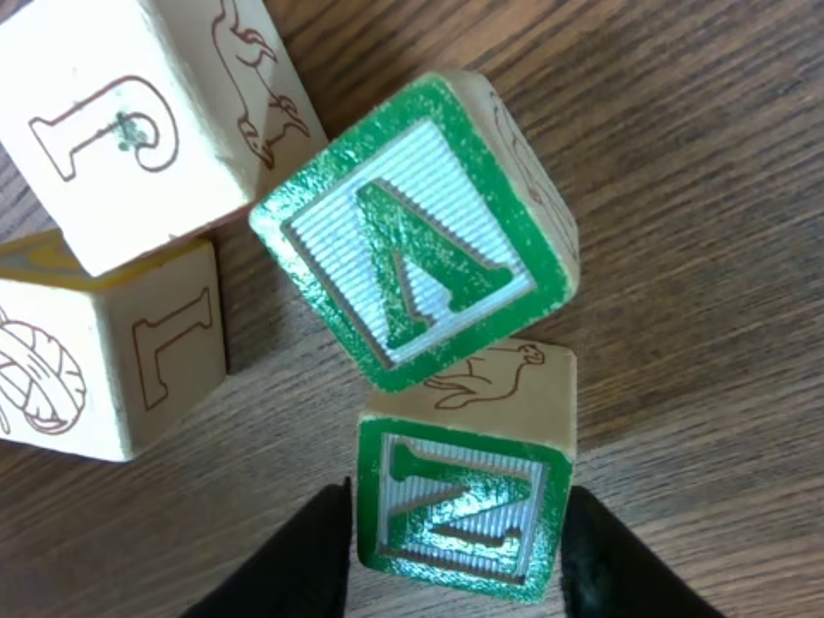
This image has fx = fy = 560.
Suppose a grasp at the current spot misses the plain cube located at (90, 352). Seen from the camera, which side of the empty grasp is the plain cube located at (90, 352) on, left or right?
left
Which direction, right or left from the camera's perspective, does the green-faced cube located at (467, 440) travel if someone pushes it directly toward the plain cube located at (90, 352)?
left
